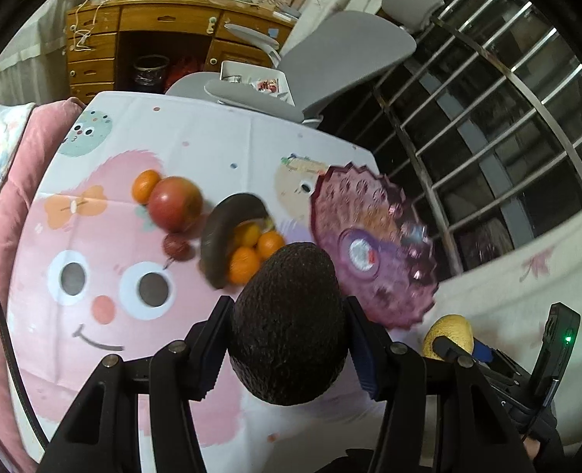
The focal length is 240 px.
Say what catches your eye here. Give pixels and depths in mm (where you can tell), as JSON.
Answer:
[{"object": "pink glass bowl", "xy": [367, 208]}, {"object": "dark banana", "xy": [224, 242], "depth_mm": 246}, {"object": "tablecloth", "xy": [54, 343]}, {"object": "avocado", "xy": [288, 323], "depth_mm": 75}, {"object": "red apple", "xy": [175, 203], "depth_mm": 235}, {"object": "small dark red fruit", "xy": [177, 245], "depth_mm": 249}]

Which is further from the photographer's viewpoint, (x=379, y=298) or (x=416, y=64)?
(x=416, y=64)

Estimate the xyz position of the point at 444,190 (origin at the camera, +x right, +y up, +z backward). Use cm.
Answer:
(39.2, 11.9, -50.7)

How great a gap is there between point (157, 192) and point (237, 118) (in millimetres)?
259

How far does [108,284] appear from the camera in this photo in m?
0.21

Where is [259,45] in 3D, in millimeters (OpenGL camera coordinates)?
(-119, 759, -709)

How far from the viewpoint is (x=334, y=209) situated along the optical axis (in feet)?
1.24

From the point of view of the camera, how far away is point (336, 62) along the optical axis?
0.53 metres

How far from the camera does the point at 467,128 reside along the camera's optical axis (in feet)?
1.39

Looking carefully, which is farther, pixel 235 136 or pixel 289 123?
pixel 289 123

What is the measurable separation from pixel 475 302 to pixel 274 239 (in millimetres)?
333

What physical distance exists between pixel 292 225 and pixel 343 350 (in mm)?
279

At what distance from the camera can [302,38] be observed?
0.69 meters

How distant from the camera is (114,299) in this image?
21.0 centimetres

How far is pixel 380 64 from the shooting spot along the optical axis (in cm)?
41.4

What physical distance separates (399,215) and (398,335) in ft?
0.73

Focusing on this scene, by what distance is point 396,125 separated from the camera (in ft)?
2.06

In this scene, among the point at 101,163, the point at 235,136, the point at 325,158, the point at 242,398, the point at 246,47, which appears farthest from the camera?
the point at 246,47
